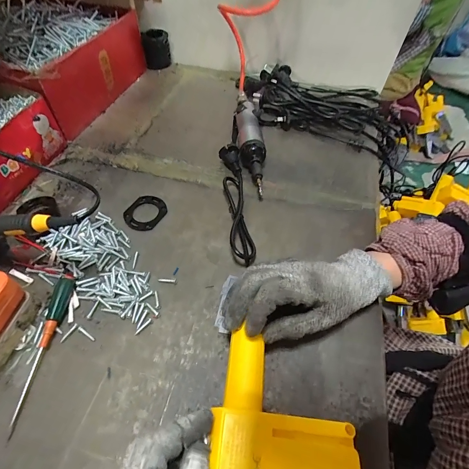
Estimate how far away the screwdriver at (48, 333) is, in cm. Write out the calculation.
Edge pixels: (65, 276), (10, 438)
Real size parallel to the image plane ≈ 17.2 cm
Size in the image = sqrt((65 - 10)^2 + (438 - 276)^2) = 171 px
Focal length ≈ 290 px
Distance from the camera = focal length * real size / size in the image = 290 * 17.2 / 171 = 29.2 cm
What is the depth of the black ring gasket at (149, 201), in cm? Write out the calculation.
Edge pixels: (160, 198), (131, 228)
Real size parallel to the image plane ≈ 5.9 cm
Size in the image = sqrt((160 - 131)^2 + (228 - 198)^2) = 42 px
Distance from the camera = focal length * real size / size in the image = 290 * 5.9 / 42 = 40.7 cm
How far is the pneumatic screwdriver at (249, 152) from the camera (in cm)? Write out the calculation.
Edge pixels: (237, 99), (262, 199)
Real size parallel to the image plane ≈ 17.6 cm
Size in the image = sqrt((262 - 237)^2 + (199 - 99)^2) = 103 px
Distance from the camera = focal length * real size / size in the image = 290 * 17.6 / 103 = 49.6 cm
